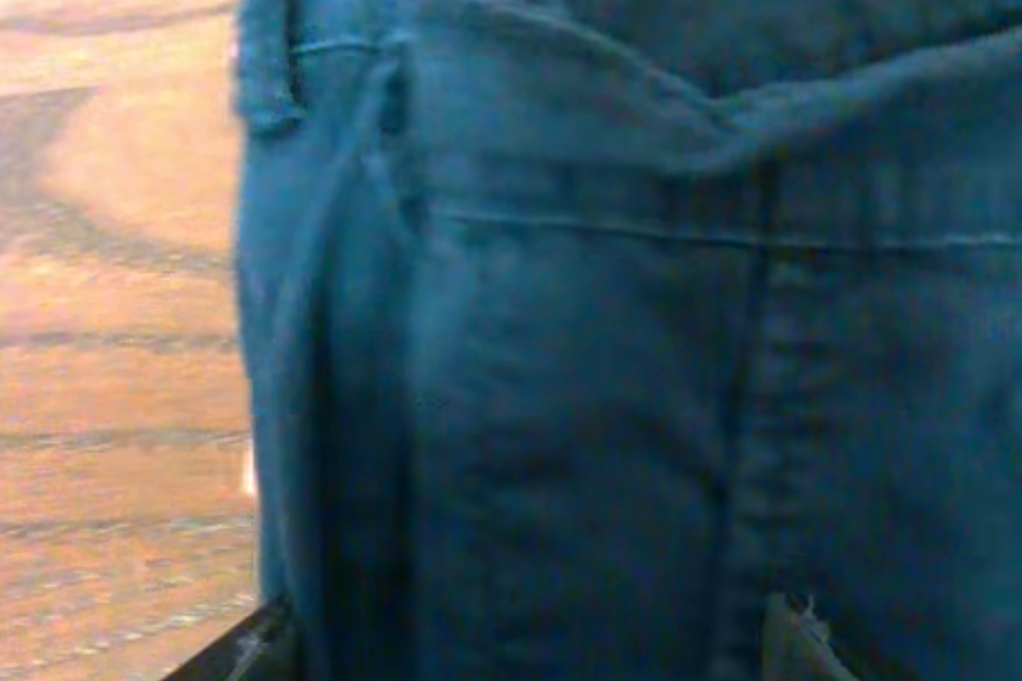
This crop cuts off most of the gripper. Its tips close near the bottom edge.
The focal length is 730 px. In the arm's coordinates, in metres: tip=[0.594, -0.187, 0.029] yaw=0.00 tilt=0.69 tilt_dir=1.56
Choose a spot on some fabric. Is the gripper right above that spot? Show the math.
Fabric: at (747, 274)
Going straight down, the gripper lands at: (531, 651)
Gap right in the image ≈ 0.027 m
Gap up in the image ≈ 0.047 m
Image right, in the arm's axes = (cos(yaw), sin(yaw)) = (cos(0.00), sin(0.00)) = (1.000, 0.000)
Image up, in the arm's axes = (-sin(yaw), cos(yaw)) = (0.000, 1.000)
Move = gap right × image right + gap up × image up = 0.027 × (1.000, 0.000) + 0.047 × (0.000, 1.000) = (0.027, 0.047) m
New position = tip + move = (0.594, -0.187) + (0.027, 0.047) = (0.621, -0.140) m
Length of the move = √(0.027² + 0.047²) = 0.054 m
Lined up (within 0.02 m)? 0.054 ≥ 0.02, so no
